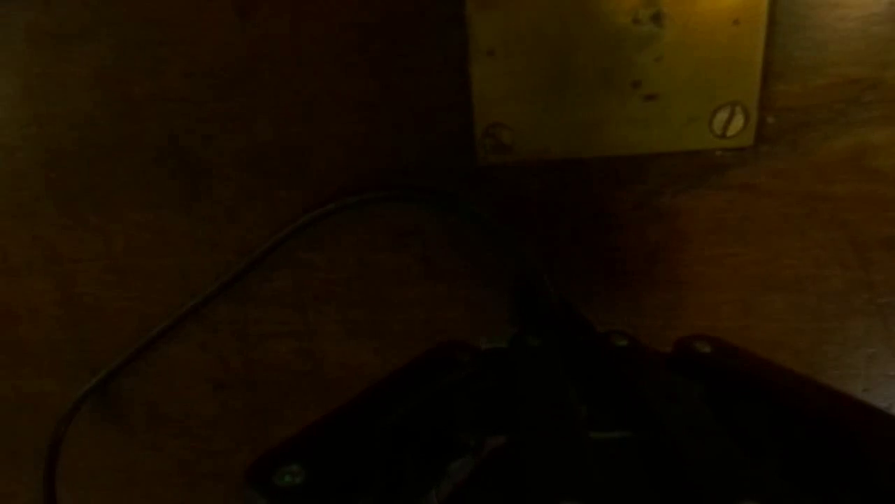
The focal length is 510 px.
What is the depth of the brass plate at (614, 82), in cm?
13.8
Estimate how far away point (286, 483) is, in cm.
8.3
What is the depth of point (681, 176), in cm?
14.9
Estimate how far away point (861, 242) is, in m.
0.150
